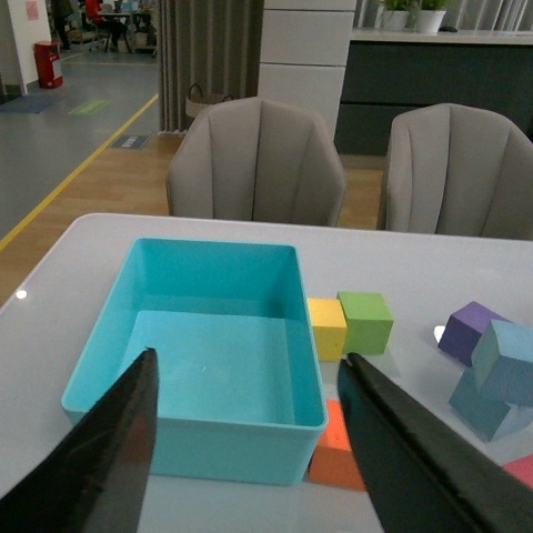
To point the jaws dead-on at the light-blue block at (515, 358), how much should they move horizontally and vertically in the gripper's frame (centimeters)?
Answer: Right: 29.5 cm, down: 21.7 cm
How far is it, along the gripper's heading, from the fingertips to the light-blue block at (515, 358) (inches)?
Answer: 9.9 in
